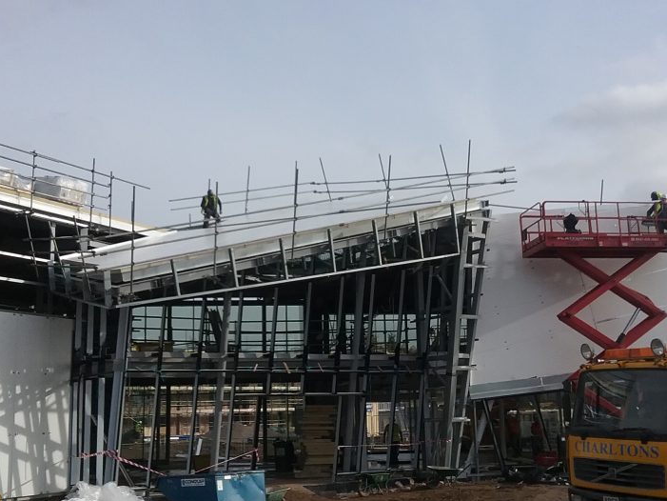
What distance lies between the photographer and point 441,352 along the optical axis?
70.8 feet

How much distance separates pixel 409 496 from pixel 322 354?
4.43 m

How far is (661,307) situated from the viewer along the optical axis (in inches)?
890

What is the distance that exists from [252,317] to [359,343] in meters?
2.82

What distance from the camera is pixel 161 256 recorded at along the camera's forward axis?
1702cm

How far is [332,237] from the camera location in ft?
62.7

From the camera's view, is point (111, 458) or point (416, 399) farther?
point (416, 399)

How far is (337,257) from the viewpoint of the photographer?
67.2ft

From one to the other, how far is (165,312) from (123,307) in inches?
110

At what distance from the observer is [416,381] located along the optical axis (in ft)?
72.1

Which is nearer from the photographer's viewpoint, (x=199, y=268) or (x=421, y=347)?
(x=199, y=268)

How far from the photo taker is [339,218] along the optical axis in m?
20.5

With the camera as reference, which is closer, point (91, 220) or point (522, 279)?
point (91, 220)

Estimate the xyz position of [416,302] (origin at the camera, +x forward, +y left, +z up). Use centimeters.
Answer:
(2227, -230, -144)

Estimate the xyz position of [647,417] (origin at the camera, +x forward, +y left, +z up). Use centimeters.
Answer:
(895, -355, -189)

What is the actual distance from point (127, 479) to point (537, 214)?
42.6ft

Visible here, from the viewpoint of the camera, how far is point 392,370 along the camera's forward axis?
834 inches

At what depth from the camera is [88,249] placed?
18.4m

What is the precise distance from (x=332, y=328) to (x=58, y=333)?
22.5ft

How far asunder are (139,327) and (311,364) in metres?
4.31

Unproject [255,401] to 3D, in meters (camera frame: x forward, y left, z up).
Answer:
(21.00, 2.02, -3.93)
